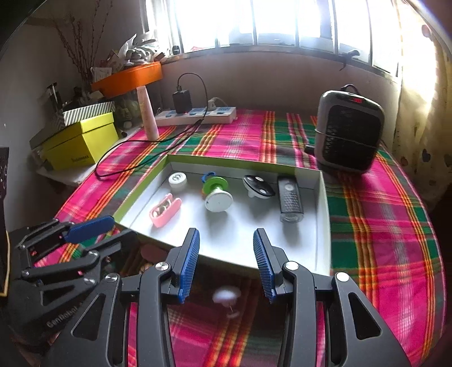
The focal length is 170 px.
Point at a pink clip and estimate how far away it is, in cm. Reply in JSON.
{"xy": [160, 214], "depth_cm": 20.8}
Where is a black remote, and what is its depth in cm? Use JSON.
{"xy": [291, 205], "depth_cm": 18.6}
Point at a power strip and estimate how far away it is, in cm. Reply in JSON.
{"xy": [222, 115], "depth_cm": 41.6}
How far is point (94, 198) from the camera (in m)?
0.27
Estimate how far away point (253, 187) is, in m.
0.21
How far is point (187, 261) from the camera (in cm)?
8.3
